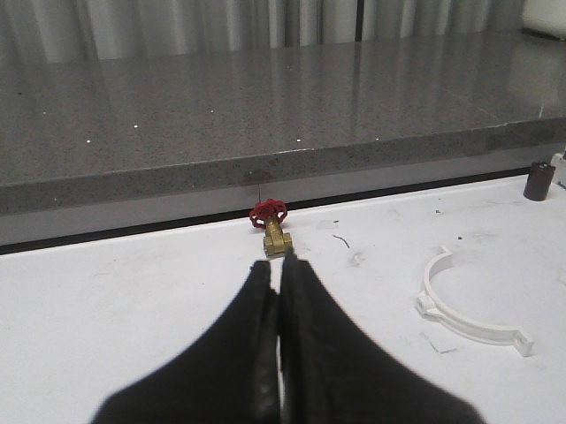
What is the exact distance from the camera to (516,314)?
44.9cm

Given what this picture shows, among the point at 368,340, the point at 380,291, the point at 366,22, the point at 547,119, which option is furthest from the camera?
the point at 366,22

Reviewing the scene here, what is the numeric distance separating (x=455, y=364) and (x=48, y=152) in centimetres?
56.4

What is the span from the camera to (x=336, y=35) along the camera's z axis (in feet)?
3.87

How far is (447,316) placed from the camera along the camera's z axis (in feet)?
1.42

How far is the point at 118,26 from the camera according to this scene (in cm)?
105.2

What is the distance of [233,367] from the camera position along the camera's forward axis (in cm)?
7.0

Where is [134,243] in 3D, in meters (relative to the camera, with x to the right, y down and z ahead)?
(-0.196, 0.067, 0.574)

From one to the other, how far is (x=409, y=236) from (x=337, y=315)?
505 millimetres

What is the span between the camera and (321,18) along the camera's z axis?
117.2 centimetres

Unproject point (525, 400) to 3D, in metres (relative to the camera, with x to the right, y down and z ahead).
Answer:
(0.203, 0.175, 0.366)

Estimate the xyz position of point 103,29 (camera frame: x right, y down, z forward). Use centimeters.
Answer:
(-43.1, -38.9, 104.4)

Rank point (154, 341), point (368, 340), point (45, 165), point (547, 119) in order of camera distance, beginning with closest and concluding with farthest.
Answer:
point (368, 340), point (154, 341), point (45, 165), point (547, 119)

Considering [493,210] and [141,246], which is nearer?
[141,246]

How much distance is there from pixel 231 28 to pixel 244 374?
113.0 cm

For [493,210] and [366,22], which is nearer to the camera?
[493,210]

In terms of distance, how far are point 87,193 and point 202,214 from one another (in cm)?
15.0

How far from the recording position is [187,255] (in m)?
0.55

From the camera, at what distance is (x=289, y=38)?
1172 millimetres

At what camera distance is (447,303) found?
18.29 inches

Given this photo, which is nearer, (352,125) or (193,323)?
(193,323)

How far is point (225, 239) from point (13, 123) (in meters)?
0.42

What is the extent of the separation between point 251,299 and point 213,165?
48.3 centimetres
